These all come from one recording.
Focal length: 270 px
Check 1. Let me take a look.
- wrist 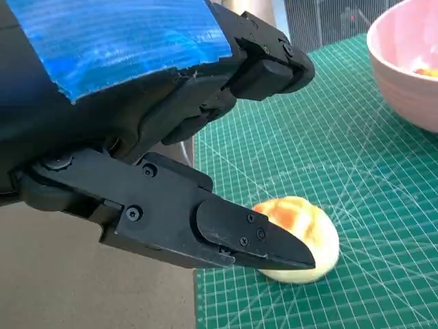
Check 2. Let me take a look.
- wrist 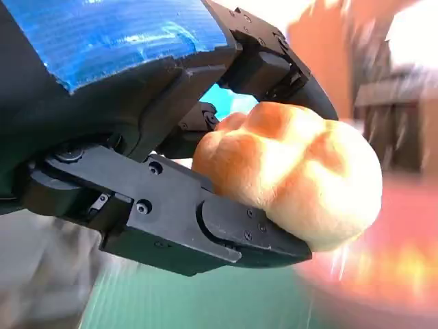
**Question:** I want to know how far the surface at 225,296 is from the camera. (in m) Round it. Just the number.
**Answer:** 0.30

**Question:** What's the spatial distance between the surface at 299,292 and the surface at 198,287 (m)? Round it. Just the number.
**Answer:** 0.12

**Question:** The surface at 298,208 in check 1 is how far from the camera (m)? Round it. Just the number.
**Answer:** 0.23

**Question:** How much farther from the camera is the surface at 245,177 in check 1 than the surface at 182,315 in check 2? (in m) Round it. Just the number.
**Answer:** 0.04

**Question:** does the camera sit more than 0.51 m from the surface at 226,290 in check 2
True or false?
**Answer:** False

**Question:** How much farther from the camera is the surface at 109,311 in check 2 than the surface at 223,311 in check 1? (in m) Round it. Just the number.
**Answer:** 0.08

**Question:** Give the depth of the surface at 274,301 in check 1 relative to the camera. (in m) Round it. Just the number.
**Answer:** 0.22

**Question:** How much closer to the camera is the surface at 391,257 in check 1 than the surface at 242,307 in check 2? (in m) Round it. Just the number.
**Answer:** 0.07

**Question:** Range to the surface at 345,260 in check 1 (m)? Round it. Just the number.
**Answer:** 0.23

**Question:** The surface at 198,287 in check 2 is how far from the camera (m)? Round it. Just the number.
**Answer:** 0.32

